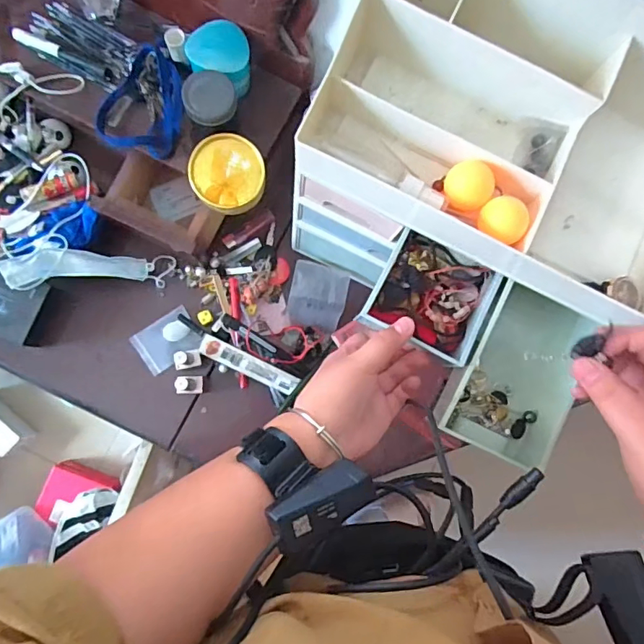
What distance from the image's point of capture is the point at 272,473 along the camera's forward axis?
13.34 inches

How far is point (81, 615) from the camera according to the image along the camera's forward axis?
0.265m

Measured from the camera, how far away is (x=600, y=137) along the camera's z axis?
0.416 metres

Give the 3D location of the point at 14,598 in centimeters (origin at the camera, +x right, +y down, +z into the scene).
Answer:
(-15.9, 14.3, 25.3)

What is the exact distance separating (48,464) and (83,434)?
112 mm

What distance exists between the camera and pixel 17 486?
1.206m

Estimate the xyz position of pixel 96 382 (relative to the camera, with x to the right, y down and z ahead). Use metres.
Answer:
(-0.297, 0.079, 0.641)

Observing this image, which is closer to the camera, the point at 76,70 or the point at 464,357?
the point at 464,357

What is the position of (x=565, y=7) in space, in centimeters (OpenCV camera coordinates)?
(18.9, -24.4, 37.8)

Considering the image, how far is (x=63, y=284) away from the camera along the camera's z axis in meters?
0.613

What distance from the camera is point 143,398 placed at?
2.102 feet

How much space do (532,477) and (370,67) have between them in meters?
0.355

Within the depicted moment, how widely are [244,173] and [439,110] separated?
0.740ft

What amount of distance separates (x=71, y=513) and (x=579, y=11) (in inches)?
47.25

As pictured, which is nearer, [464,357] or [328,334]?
[464,357]

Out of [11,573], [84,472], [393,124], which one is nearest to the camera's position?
[11,573]

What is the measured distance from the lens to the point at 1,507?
1199 mm

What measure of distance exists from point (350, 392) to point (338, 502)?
0.089 metres

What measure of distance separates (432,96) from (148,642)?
0.450 meters

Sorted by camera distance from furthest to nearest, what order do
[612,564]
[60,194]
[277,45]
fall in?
[60,194]
[277,45]
[612,564]

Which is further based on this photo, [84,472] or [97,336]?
[84,472]

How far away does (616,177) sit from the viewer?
42.0 centimetres

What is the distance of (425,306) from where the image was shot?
0.442 meters
